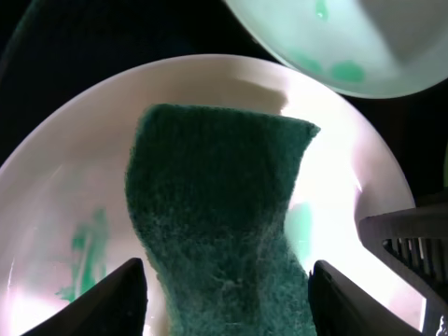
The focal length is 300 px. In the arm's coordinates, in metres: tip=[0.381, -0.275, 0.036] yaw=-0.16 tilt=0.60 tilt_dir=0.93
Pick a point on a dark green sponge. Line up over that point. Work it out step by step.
Dark green sponge: pixel (217, 215)
Spot straight below the gripper: (223, 273)
Gap right in the picture ≈ -0.002 m
Gap up in the picture ≈ 0.019 m
Picture right, in the arm's axes = (cos(yaw), sin(yaw)) = (cos(-0.16), sin(-0.16)) = (0.987, -0.159)
Picture up, in the arm's axes = (-sin(yaw), cos(yaw)) = (0.159, 0.987)
Move = gap right × picture right + gap up × picture up = -0.002 × (0.987, -0.159) + 0.019 × (0.159, 0.987) = (0.001, 0.019) m
Goal = tip + move = (0.381, -0.275) + (0.001, 0.019) = (0.382, -0.256) m
Length of the move = √(0.001² + 0.019²) = 0.019 m
Lined up already (within 0.02 m)? 0.019 < 0.02, so yes
